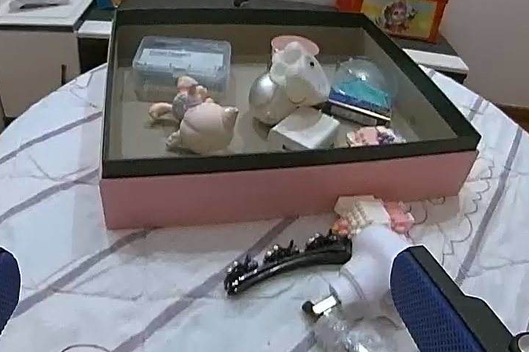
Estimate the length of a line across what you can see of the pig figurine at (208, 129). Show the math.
Physical size ≈ 3.9 cm
Opposite edges: (181, 123), (233, 135)
Size in pixels = √((233 - 181)² + (135 - 123)²) = 53 px
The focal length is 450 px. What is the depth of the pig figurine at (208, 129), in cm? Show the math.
Depth = focal length × physical size / size in pixels = 450 × 3.9 / 53 = 33.1 cm
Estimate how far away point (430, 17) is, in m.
1.270
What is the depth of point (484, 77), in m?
1.598
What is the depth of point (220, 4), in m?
1.431
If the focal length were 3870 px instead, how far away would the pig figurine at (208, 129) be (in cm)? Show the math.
Depth = focal length × physical size / size in pixels = 3870 × 3.9 / 53 = 284.8 cm
